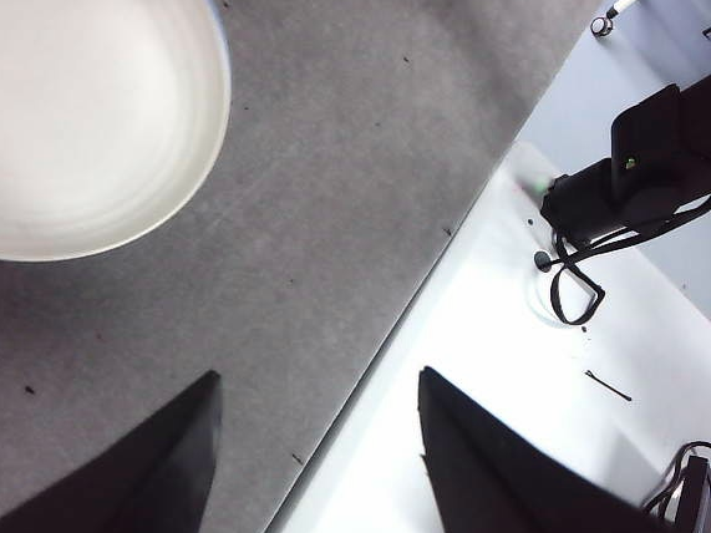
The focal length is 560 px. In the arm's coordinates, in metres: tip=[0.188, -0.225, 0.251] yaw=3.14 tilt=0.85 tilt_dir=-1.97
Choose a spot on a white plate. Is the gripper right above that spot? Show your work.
White plate: at (51, 100)
Going straight down, the gripper lands at: (160, 453)
Offset right in the image ≈ -0.081 m
Offset up in the image ≈ 0.152 m
Image right, in the arm's axes = (cos(yaw), sin(yaw)) = (cos(3.14), sin(3.14)) = (-1.000, 0.002)
Image up, in the arm's axes = (-sin(yaw), cos(yaw)) = (-0.002, -1.000)
Move = offset right · image right + offset up · image up = -0.081 · (-1.000, 0.002) + 0.152 · (-0.002, -1.000) = (0.081, -0.152) m
New position = tip + move = (0.188, -0.225) + (0.081, -0.152) = (0.269, -0.377) m
Length of the move = √(0.081² + (-0.152)²) = 0.172 m
Lined up (within 0.02 m)? 0.172 ≥ 0.02, so no
